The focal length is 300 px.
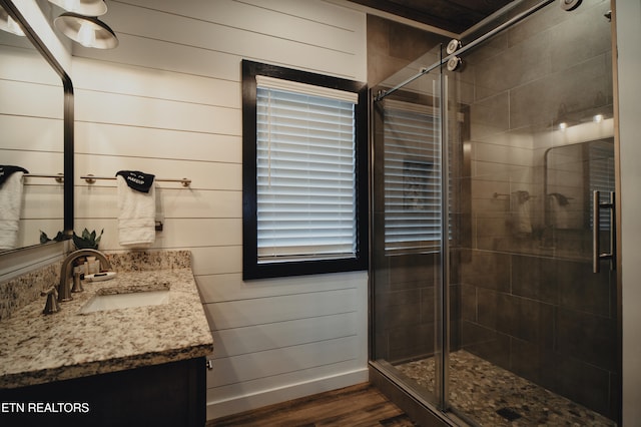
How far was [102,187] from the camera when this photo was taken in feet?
5.20

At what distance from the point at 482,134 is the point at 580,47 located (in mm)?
658

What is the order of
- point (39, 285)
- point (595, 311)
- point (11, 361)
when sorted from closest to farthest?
point (11, 361), point (39, 285), point (595, 311)

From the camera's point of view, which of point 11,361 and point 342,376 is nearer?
point 11,361

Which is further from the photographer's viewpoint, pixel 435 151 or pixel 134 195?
pixel 435 151

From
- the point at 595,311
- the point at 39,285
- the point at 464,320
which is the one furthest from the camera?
the point at 464,320

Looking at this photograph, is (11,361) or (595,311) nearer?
(11,361)

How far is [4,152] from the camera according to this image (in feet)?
3.17

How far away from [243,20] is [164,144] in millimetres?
927

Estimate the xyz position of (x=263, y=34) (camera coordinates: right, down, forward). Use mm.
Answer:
(-363, -1147, 1912)

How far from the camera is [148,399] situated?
2.45 feet

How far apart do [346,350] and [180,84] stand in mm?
2032

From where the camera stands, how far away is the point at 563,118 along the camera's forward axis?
1.60 meters

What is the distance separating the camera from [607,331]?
1.45 meters

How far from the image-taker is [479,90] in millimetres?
1946

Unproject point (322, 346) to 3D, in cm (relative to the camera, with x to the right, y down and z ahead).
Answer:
(1, 91, 205)

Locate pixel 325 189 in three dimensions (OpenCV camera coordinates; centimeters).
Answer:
(3, -16, 207)

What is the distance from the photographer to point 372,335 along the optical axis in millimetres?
2201

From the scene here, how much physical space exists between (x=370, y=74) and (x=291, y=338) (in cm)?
196

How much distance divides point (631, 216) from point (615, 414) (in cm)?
115

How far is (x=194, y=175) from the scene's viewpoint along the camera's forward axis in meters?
1.75

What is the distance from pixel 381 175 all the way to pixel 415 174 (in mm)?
250

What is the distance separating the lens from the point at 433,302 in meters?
1.87
